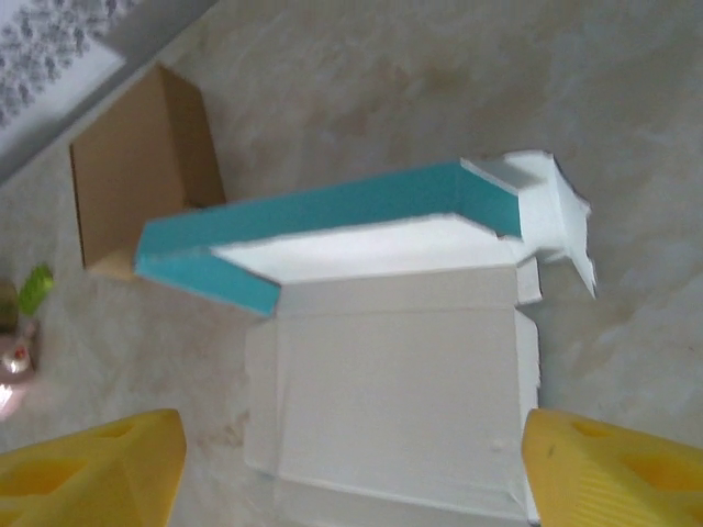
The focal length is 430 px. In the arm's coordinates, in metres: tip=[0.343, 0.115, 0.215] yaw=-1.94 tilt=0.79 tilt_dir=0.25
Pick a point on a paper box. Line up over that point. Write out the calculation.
Paper box: at (393, 357)
Going straight down, the gripper lands at: (517, 371)
Offset right in the image ≈ -0.083 m
Offset up in the image ≈ 0.007 m
Image right, in the arm's axes = (cos(yaw), sin(yaw)) = (cos(-1.94), sin(-1.94)) = (-0.361, -0.933)
Image up, in the arm's axes = (-sin(yaw), cos(yaw)) = (0.933, -0.361)
Move = offset right × image right + offset up × image up = -0.083 × (-0.361, -0.933) + 0.007 × (0.933, -0.361) = (0.036, 0.075) m
Target = tip + move = (0.343, 0.115) + (0.036, 0.075) = (0.379, 0.190) m
Distance to move = √(0.036² + 0.075²) = 0.083 m
Already lined up (within 0.02 m)? 0.083 ≥ 0.02, so no
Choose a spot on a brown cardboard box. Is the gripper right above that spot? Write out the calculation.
Brown cardboard box: at (145, 161)
Going straight down, the gripper lands at: (517, 371)
Offset right in the image ≈ -0.301 m
Offset up in the image ≈ 0.182 m
Image right, in the arm's axes = (cos(yaw), sin(yaw)) = (cos(-1.94), sin(-1.94)) = (-0.361, -0.933)
Image up, in the arm's axes = (-sin(yaw), cos(yaw)) = (0.933, -0.361)
Move = offset right × image right + offset up × image up = -0.301 × (-0.361, -0.933) + 0.182 × (0.933, -0.361) = (0.278, 0.215) m
Target = tip + move = (0.343, 0.115) + (0.278, 0.215) = (0.621, 0.330) m
Distance to move = √(0.278² + 0.215²) = 0.351 m
Lined up (within 0.02 m)? 0.351 ≥ 0.02, so no
